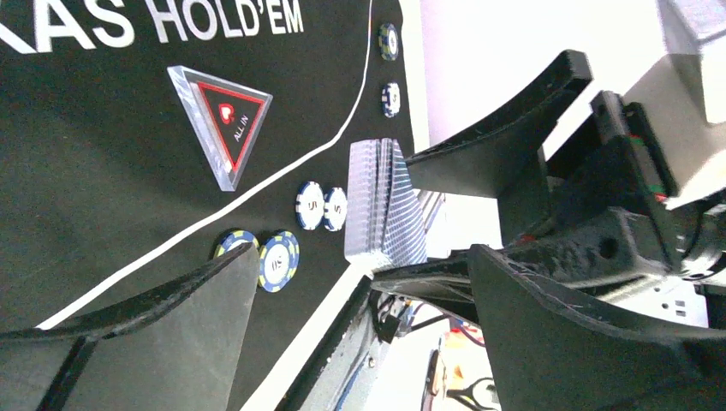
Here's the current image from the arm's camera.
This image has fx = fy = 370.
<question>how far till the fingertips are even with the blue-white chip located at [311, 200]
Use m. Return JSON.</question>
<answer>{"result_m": 0.116}</answer>
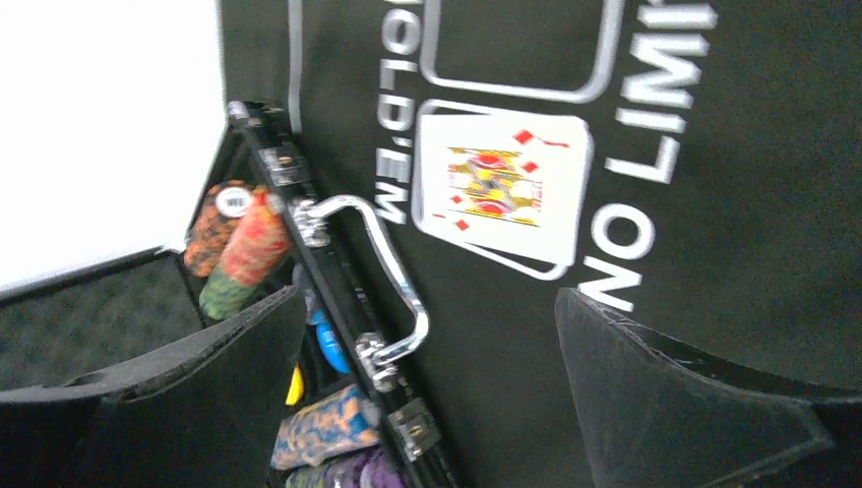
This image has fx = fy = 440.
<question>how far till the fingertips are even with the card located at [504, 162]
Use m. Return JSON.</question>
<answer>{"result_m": 0.077}</answer>
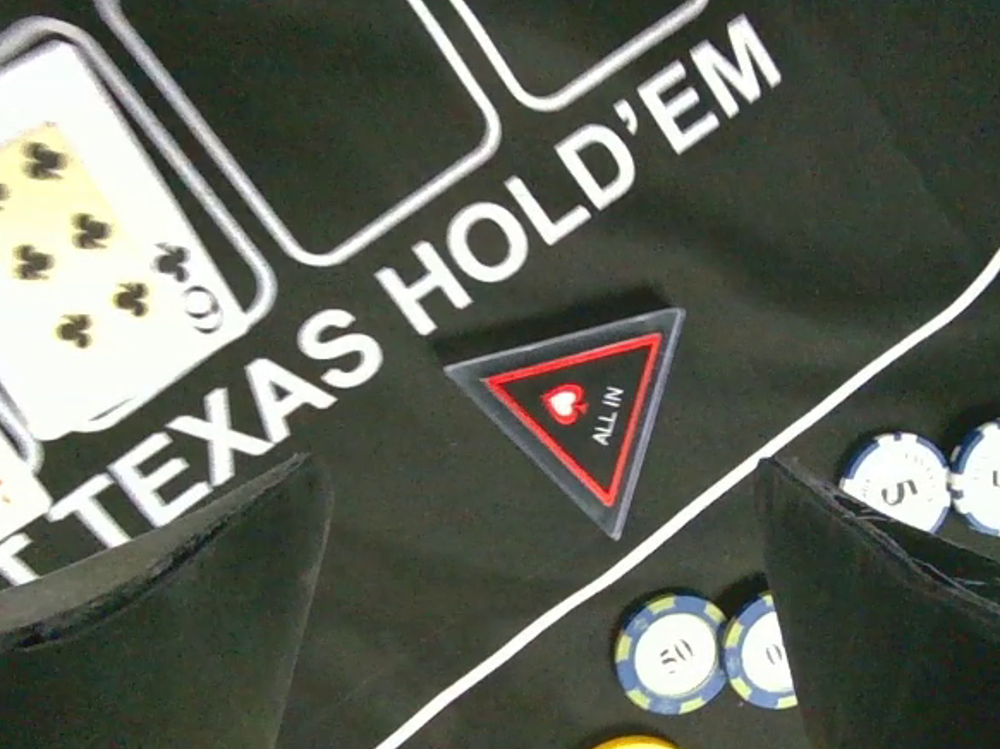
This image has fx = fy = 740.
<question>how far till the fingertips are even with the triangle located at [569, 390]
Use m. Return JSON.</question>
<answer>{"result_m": 0.055}</answer>
